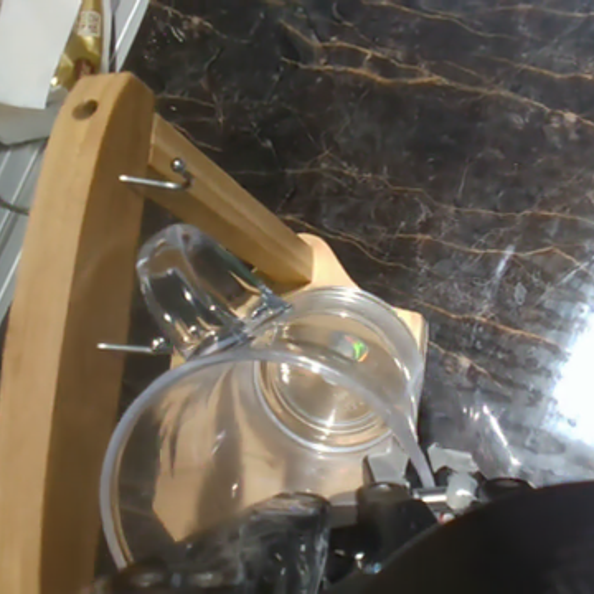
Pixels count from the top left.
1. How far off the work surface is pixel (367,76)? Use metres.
0.000 meters
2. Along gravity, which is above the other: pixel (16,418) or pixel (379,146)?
pixel (16,418)
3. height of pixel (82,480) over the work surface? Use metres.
0.198 meters
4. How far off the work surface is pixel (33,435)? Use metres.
0.218 meters
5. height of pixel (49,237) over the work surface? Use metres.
0.224 meters
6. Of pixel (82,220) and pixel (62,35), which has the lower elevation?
pixel (62,35)
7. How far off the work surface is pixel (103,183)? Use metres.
0.219 meters
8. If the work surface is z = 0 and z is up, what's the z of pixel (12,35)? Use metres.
0.060 meters
